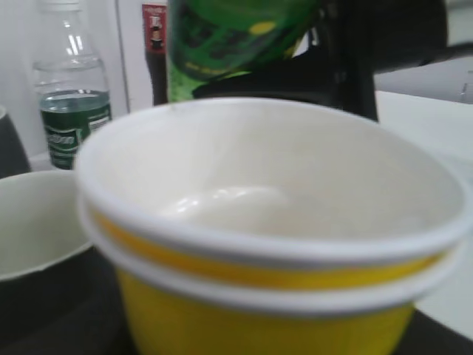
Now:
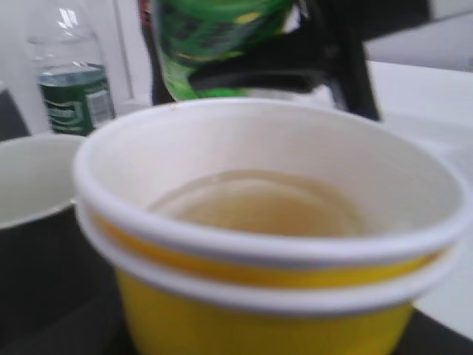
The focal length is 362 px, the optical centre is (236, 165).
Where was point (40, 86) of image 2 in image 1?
[41, 112]
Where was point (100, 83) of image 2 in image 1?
[102, 110]
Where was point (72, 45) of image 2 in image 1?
[76, 72]
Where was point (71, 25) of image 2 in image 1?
[78, 52]
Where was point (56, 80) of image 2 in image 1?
[58, 106]
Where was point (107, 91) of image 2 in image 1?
[109, 117]
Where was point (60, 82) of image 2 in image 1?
[63, 108]
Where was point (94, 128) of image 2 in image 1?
hidden
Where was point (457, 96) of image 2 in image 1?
[456, 130]
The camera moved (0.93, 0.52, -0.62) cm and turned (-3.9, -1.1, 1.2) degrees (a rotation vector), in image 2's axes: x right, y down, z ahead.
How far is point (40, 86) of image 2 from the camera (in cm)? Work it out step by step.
Match in image 1: (41, 112)
Lens distortion: small
Without the rotation = (41, 112) rotated by (3.9, 1.1, -1.2) degrees = (46, 91)
Disparity in x = 46 - 40 = 6 px, too small to triangulate
Depth by eye ≈ 31.5 cm
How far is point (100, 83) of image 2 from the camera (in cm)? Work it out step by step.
Match in image 1: (102, 110)
Lens distortion: small
Without the rotation = (102, 110) rotated by (3.9, 1.1, -1.2) degrees = (107, 88)
Disparity in x = 107 - 100 = 7 px, too small to triangulate
Depth by eye ≈ 32.5 cm
